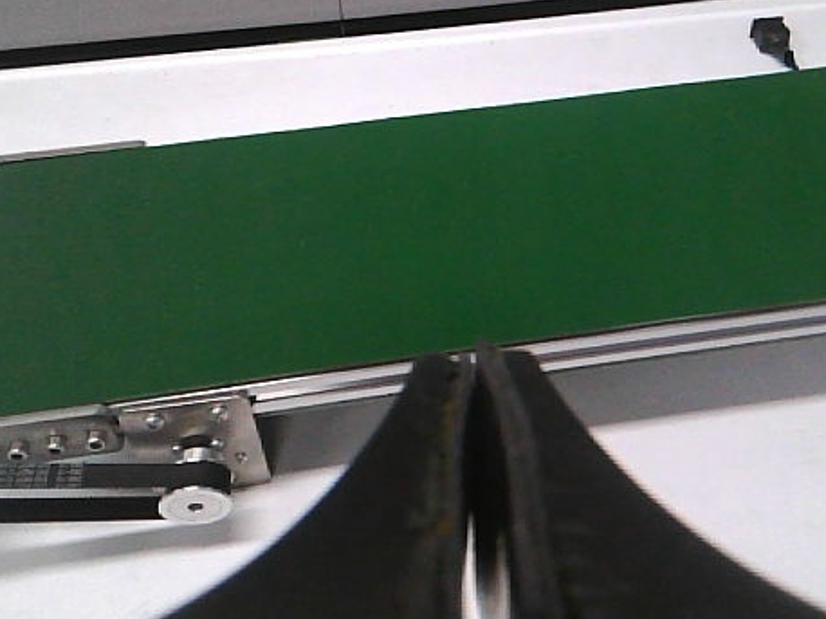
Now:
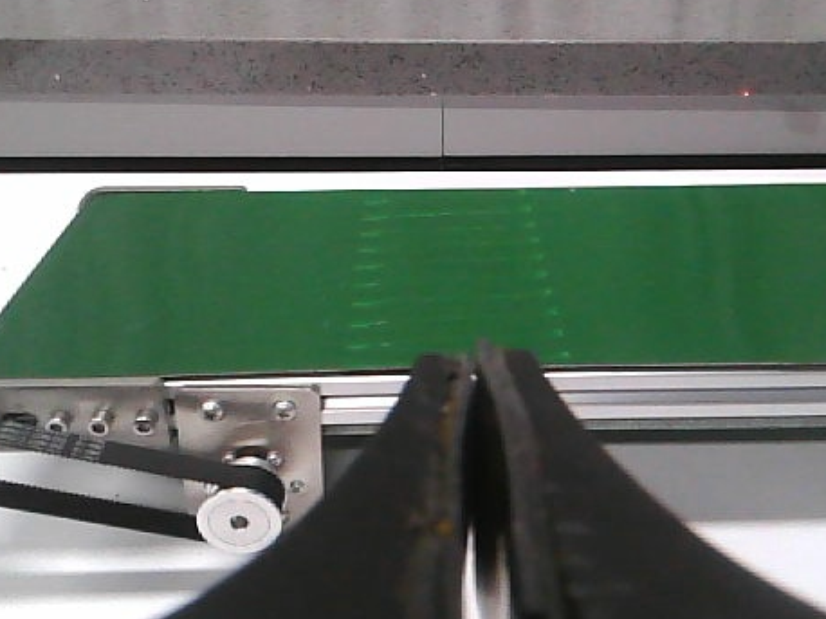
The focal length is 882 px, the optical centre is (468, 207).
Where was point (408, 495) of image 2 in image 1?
on the gripper
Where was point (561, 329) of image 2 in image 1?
[459, 300]
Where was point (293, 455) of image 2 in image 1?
[233, 439]
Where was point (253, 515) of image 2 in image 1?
[206, 501]
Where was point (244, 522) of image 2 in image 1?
[200, 506]
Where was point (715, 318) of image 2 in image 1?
[594, 273]
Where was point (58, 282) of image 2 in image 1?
out of view
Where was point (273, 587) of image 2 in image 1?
on the gripper
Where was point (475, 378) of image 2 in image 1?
on the gripper
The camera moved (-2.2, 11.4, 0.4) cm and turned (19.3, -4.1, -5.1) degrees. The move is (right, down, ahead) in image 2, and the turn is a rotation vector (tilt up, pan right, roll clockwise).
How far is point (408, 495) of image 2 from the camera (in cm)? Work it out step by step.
Match in image 1: it moves with the camera, so can't triangulate
Estimated depth ≈ 8.1 cm
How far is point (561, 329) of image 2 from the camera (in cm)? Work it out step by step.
Match in image 1: (459, 300)
Lens distortion: small
With the camera's turn undone = (459, 300) rotated by (-19.3, 4.1, 5.1) degrees = (502, 626)
Shift in y = 626 − 329 = 297 px
Pixels from centre = 626 − 207 = 419 px
Depth = (focal length × move down − pixels from centre × move ahead) / shift = (882 × 11.4 − 419 × 0.4) / 297 = (10054.8 − 167.6) / 297 = 9887.2 / 297 = 33.3 cm
